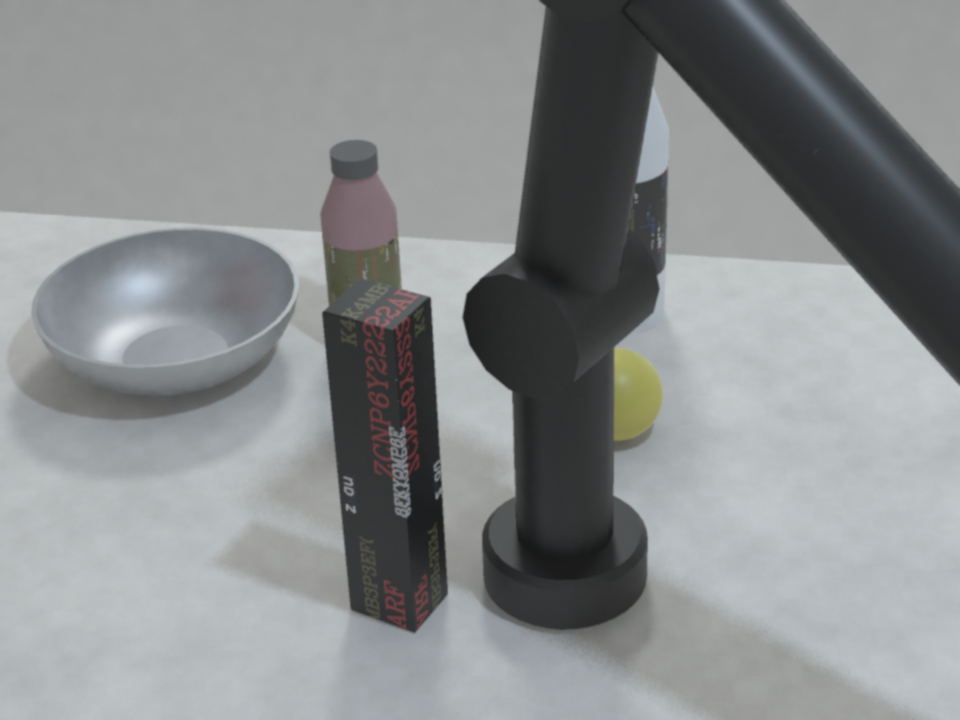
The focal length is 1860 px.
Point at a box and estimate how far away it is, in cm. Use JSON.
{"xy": [387, 451], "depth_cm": 94.5}
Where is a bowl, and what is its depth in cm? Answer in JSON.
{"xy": [167, 309], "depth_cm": 128.1}
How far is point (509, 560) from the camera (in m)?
1.003
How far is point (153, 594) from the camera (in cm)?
104.3
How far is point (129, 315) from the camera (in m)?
1.273
